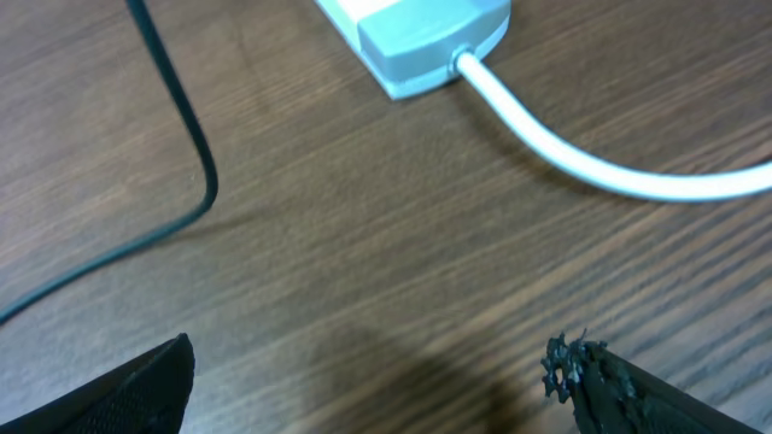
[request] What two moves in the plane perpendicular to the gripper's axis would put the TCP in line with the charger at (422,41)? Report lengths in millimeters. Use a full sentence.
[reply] The in-plane displacement from the gripper axis to the charger at (422,41) amounts to 15 millimeters to the right and 70 millimeters up.
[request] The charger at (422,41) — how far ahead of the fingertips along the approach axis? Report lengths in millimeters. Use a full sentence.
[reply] Ignoring sideways offset, the charger at (422,41) is ahead of the fingertips along the gripper's pointing direction by 94 millimeters.
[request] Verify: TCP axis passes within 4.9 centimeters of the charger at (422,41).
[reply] no
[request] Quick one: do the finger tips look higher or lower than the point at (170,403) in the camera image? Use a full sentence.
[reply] In the camera image, the finger tips appear higher than the point at (170,403).
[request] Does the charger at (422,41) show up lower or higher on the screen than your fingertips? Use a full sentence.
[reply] In the image, the charger at (422,41) appears higher than the fingertips.
